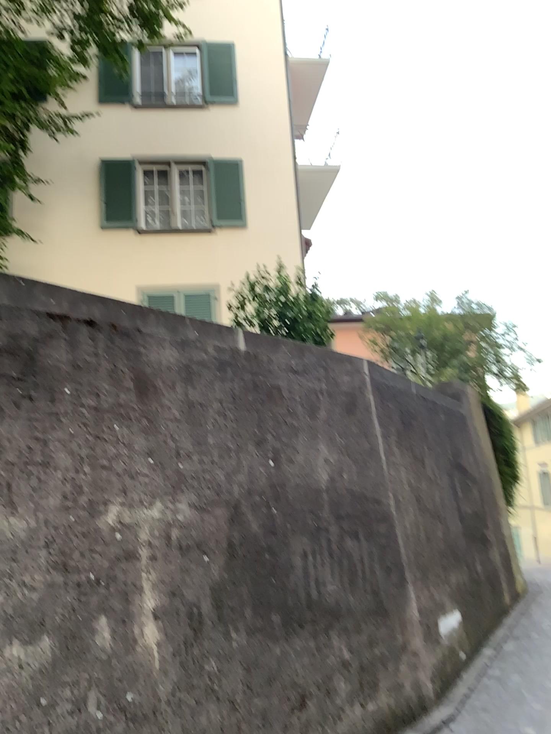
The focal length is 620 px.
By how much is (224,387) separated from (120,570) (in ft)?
4.25

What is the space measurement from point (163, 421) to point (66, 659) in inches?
47.3

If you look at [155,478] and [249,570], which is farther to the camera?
[249,570]

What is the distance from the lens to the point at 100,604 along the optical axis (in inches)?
103

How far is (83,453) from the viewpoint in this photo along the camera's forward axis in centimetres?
277

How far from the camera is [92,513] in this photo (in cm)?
272

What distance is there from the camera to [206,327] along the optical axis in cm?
370

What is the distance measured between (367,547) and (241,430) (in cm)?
151

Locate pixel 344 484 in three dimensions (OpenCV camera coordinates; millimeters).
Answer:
(492, 869, 4473)

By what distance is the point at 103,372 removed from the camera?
2.99m

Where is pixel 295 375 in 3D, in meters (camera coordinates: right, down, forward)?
(0.13, 0.08, 4.37)

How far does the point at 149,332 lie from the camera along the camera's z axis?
10.8 feet

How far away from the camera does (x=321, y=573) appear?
3988 millimetres

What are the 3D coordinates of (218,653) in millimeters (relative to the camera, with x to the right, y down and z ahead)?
(-293, 1447, 3084)

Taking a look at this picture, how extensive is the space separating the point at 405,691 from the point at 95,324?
3392mm

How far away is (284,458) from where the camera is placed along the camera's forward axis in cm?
399

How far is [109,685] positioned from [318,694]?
4.98 feet

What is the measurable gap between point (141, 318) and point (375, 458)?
2.45 metres

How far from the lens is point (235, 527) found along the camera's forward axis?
11.3 ft
